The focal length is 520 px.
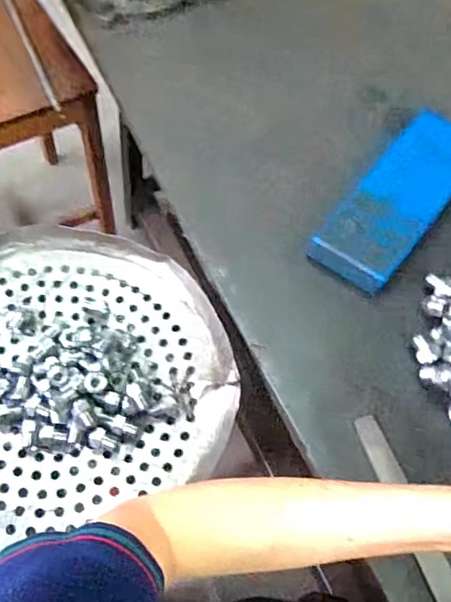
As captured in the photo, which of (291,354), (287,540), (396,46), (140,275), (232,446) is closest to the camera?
(287,540)

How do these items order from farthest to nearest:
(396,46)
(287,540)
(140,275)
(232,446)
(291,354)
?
(396,46) → (140,275) → (291,354) → (232,446) → (287,540)

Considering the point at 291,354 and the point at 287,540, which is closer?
the point at 287,540

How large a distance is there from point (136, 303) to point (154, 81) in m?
0.35

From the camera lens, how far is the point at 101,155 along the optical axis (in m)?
1.07

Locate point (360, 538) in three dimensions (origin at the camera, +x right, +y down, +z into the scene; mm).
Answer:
(86, 150, 318)

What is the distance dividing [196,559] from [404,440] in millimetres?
282

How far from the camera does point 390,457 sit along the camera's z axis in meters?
0.50

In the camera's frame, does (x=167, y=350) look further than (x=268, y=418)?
Yes

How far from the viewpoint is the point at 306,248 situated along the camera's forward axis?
605 millimetres

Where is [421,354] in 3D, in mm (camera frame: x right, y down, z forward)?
(193, 58, 554)

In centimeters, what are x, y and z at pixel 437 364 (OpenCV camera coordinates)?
(20.4, 6.7, 54.0)

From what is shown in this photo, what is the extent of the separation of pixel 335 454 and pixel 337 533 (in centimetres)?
18.1

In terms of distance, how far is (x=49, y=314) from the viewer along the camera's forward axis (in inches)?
23.85

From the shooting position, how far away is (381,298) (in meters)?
0.60

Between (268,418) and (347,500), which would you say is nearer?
(347,500)

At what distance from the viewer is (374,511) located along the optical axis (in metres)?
0.33

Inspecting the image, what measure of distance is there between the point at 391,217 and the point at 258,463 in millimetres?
311

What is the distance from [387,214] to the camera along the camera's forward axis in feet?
2.08

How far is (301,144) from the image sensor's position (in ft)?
2.28

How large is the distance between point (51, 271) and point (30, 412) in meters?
0.19

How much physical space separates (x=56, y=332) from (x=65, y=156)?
1.07 m

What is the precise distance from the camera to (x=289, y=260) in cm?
60.2
